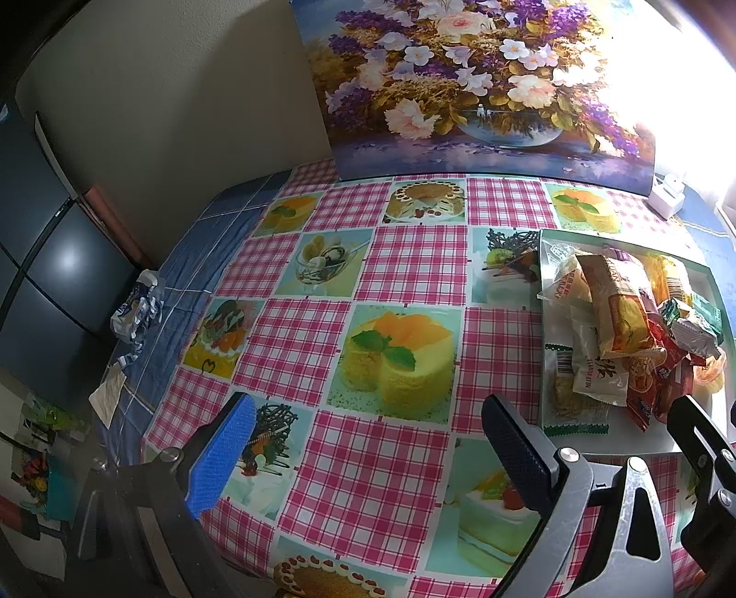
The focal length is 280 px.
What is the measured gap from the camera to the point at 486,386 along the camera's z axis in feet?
0.732

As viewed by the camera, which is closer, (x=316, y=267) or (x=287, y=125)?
(x=316, y=267)

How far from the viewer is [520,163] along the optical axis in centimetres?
35.4

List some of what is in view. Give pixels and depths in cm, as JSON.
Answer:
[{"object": "tray", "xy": [548, 322], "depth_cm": 21.2}]

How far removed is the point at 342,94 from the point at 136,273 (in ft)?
4.617

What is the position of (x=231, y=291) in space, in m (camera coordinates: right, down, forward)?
(-0.209, -0.037, 0.399)

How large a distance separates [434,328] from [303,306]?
0.522 feet

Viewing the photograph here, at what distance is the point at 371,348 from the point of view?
277mm

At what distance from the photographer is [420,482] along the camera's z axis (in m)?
0.195

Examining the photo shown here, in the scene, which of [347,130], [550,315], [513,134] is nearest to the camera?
[550,315]

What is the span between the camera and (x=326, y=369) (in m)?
0.279

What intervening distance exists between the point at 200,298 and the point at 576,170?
2.169 ft

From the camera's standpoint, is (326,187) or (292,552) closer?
(292,552)

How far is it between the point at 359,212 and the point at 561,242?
28.8cm

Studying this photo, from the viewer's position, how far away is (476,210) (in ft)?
1.130

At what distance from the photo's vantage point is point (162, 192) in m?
0.771

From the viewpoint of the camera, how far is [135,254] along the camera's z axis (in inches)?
43.06

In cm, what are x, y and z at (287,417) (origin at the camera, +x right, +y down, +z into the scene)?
(-7.9, 10.1, 25.9)
